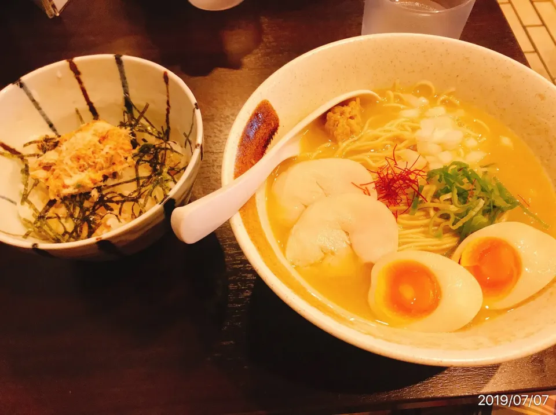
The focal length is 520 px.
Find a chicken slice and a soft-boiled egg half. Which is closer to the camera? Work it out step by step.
Chicken slice: at (342, 230), depth ~ 28.4 cm
Soft-boiled egg half: at (423, 292), depth ~ 25.2 cm
Depths: 25.2 < 28.4
Answer: soft-boiled egg half
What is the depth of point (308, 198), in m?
0.30
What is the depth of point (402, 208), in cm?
30.5
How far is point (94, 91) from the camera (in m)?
0.33
